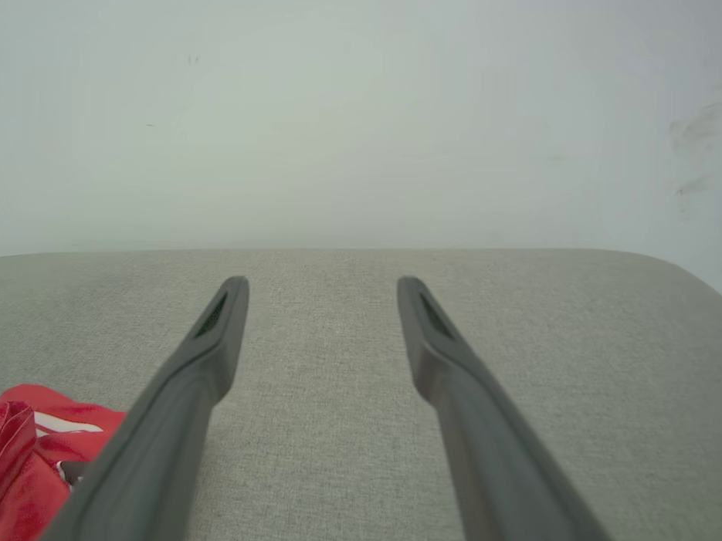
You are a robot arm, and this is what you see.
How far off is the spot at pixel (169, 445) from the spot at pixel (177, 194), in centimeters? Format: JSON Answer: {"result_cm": 69.9}
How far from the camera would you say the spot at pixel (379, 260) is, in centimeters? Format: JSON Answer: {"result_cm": 48.2}
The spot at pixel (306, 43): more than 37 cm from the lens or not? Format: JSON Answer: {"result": true}
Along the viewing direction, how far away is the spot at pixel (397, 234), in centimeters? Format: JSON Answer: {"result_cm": 67.6}
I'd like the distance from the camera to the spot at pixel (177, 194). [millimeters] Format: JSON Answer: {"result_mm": 664}
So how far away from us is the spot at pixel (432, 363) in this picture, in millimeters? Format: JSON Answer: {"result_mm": 85}
